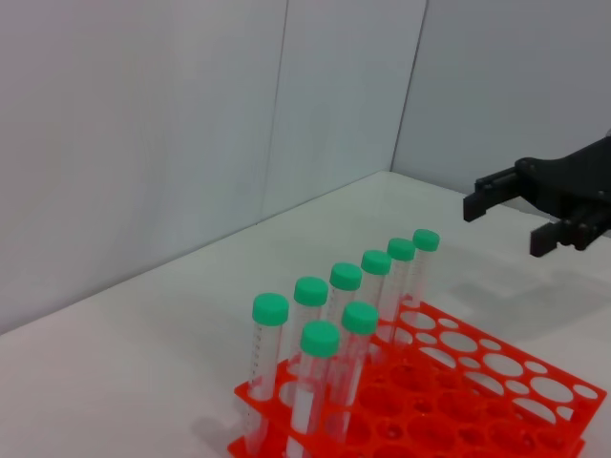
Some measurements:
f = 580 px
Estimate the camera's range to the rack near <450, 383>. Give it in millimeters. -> 417 millimeters
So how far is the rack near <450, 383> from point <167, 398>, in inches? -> 7.8 inches
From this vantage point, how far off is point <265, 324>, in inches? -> 13.4 inches
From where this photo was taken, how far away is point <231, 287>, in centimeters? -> 54.4 centimeters
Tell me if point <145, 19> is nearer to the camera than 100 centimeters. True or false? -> true
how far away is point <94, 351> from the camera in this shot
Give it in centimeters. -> 42.9 centimeters
